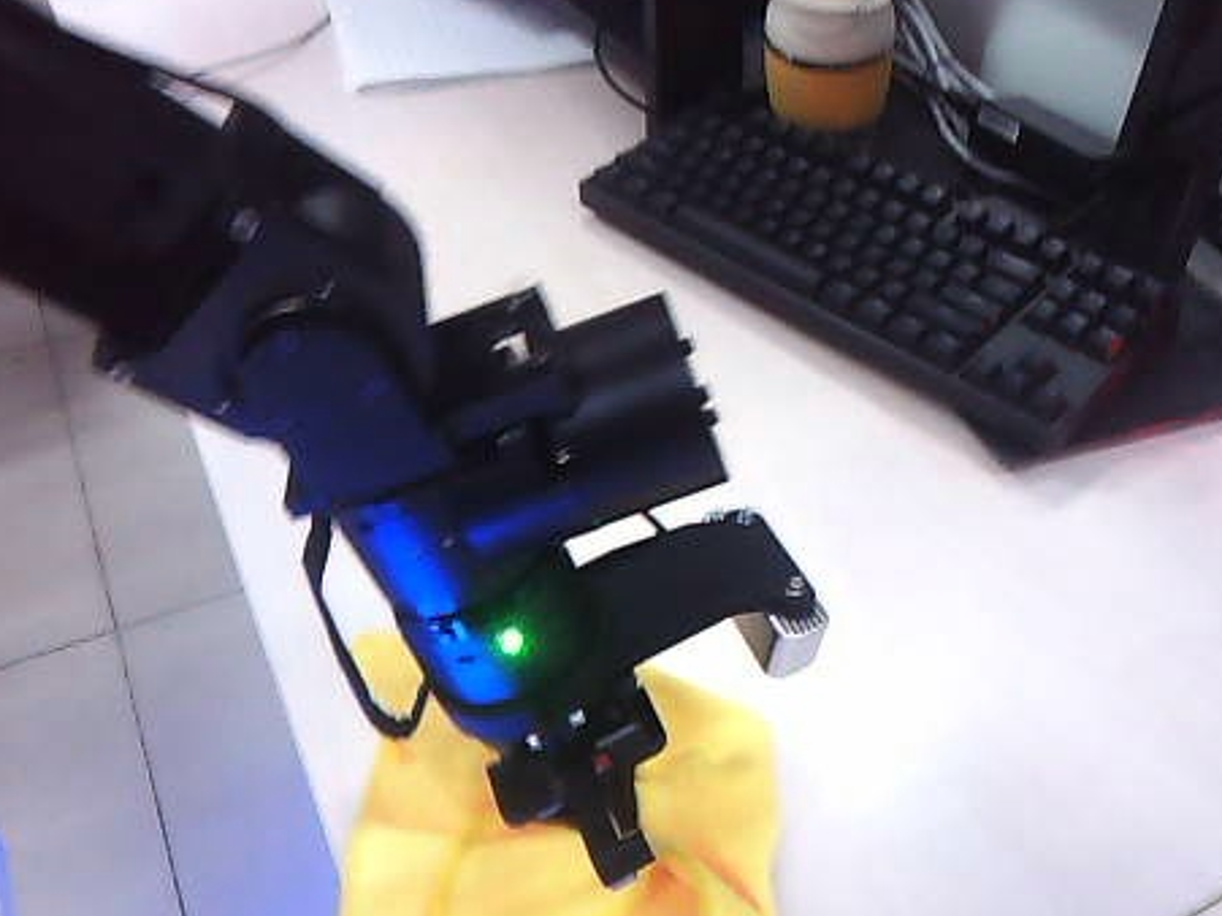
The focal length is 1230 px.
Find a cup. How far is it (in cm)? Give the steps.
Position in the image: (827, 20)
Edge pixels: (765, 46), (892, 46)
Size in the image = 892 - 765 = 127 px
Real size: about 8.4 cm
Depth = focal length * real size / size in the image = 1230 * 8.4 / 127 = 81.4 cm
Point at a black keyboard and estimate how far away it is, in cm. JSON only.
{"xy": [930, 280], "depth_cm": 71.0}
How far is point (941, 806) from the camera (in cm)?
51.3
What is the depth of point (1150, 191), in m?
0.714
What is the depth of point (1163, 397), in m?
0.696
